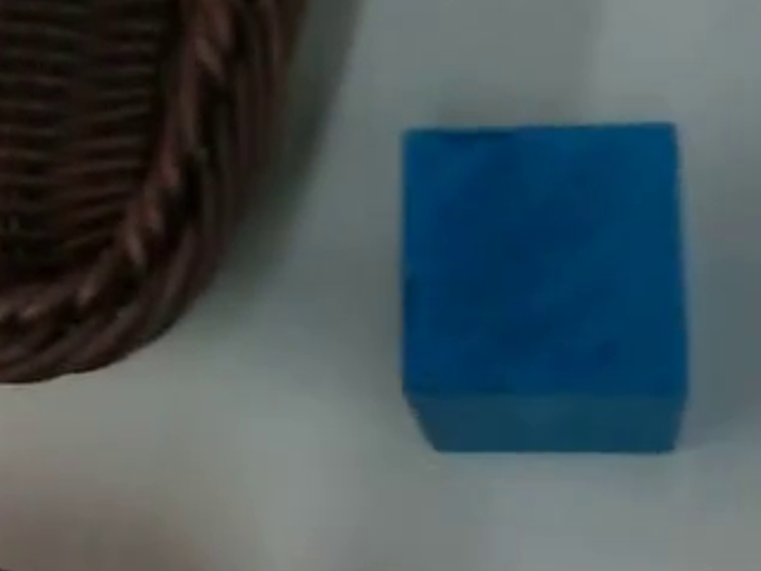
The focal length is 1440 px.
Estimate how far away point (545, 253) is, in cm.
25.2
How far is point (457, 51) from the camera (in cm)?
31.9
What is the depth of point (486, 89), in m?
0.315
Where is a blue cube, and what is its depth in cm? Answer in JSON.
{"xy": [538, 286], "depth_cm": 25.0}
